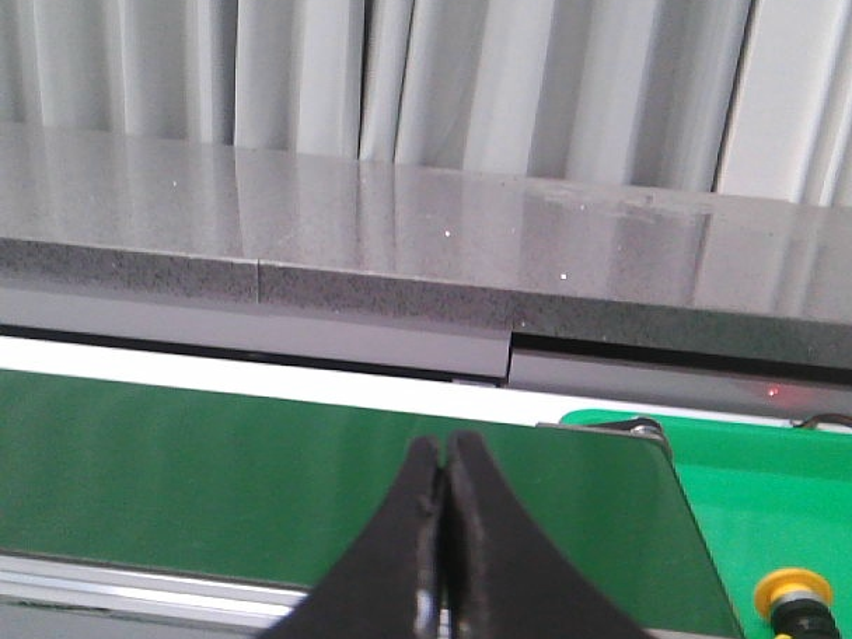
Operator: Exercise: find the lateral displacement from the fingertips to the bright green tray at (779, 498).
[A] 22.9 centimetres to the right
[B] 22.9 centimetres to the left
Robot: A
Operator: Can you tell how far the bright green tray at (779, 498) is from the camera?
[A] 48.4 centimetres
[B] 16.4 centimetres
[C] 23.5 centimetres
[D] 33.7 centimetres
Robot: A
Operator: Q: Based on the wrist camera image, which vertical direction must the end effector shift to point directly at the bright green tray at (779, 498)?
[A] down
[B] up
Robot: A
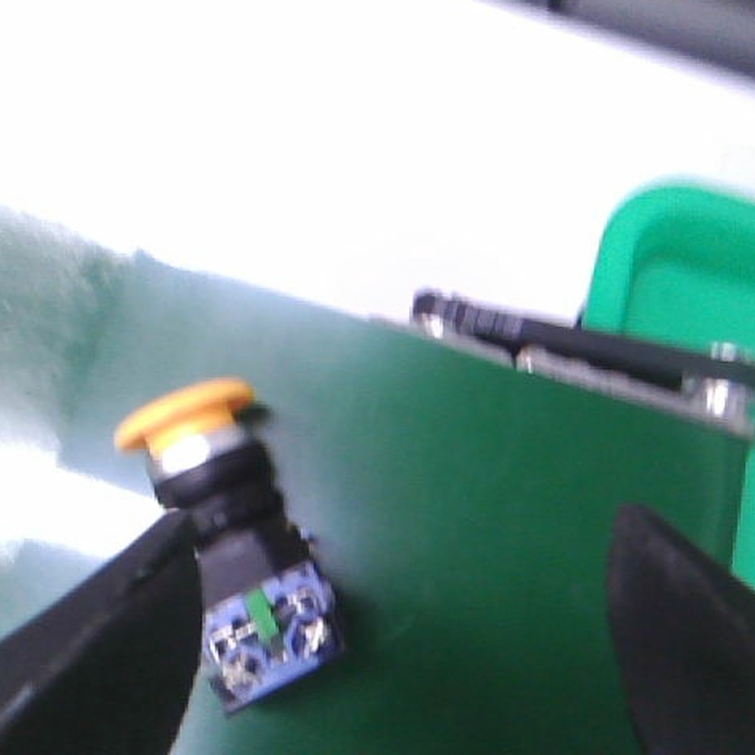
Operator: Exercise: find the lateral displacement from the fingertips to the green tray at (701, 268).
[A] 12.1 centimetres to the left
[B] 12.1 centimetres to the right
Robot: B
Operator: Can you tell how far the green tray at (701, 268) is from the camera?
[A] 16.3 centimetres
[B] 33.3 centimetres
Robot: B
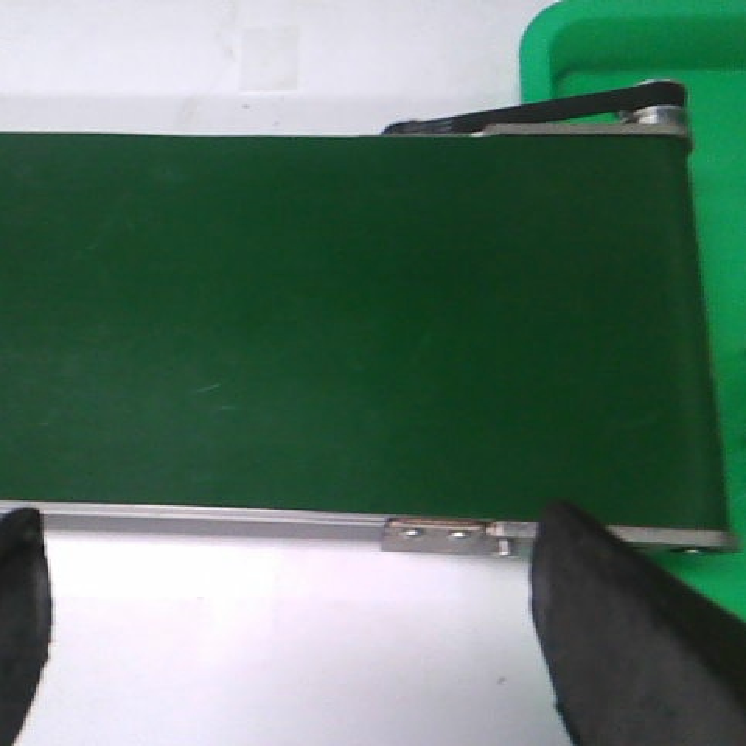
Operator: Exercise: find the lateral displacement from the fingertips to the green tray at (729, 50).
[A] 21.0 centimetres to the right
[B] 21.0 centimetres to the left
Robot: A
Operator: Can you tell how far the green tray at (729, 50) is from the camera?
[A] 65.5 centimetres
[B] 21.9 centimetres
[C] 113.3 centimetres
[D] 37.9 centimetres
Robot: D
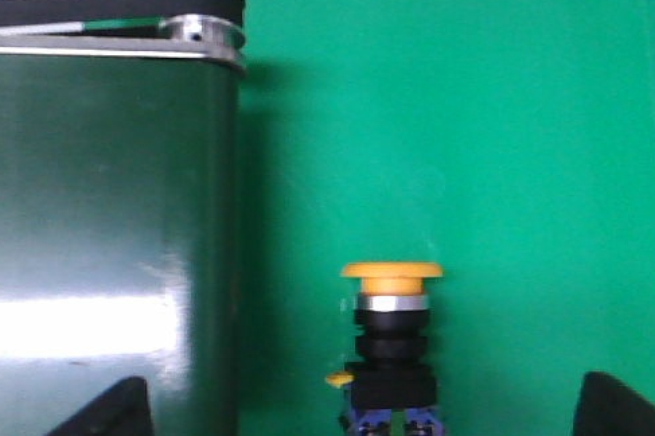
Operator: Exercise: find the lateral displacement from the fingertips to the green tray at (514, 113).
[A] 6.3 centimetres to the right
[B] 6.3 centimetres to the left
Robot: A
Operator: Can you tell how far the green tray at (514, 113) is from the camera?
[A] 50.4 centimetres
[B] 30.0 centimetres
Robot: B
